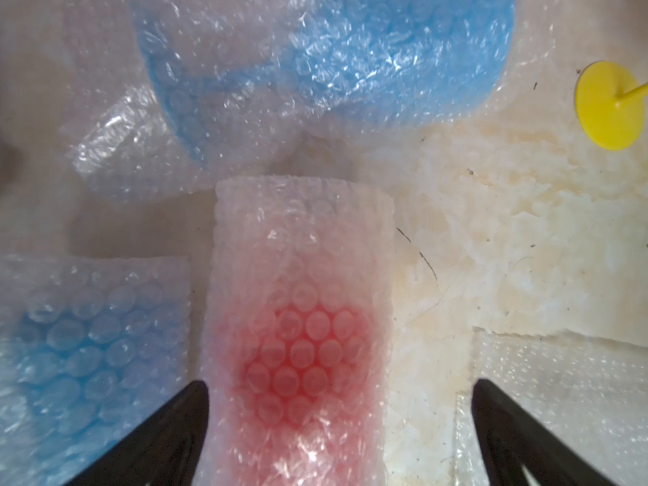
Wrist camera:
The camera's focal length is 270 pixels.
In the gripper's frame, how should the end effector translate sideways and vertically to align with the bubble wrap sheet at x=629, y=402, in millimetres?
249 mm right and 132 mm down.
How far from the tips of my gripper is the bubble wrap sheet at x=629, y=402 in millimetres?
294 mm.
